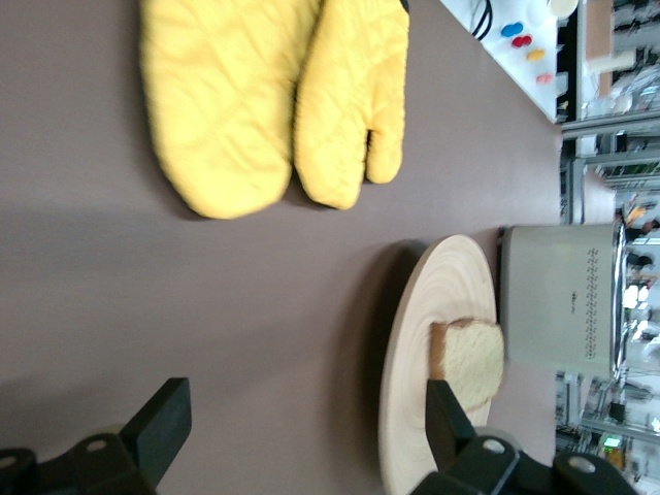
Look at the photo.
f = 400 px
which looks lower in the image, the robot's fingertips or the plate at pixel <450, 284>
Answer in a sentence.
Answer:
The robot's fingertips are lower in the image.
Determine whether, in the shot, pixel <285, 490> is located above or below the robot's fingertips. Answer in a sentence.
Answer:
Pixel <285, 490> appears below the robot's fingertips in the shot.
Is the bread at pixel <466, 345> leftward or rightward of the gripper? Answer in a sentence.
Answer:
Relative to my fingers, the bread at pixel <466, 345> is on my right.
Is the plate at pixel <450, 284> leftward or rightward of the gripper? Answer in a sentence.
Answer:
Relative to my fingers, the plate at pixel <450, 284> is on my right.
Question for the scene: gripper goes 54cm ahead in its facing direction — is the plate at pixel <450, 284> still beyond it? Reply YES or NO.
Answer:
NO.
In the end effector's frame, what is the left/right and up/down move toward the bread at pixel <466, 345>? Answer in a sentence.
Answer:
In the gripper's own frame, pointing the fingers straight at the bread at pixel <466, 345> calls for a shift of 0.160m to the right and 0.068m down.
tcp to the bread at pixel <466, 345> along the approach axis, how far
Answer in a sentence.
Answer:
Projected onto the approach axis, the distance from the fingertips to the bread at pixel <466, 345> comes to 0.279m.
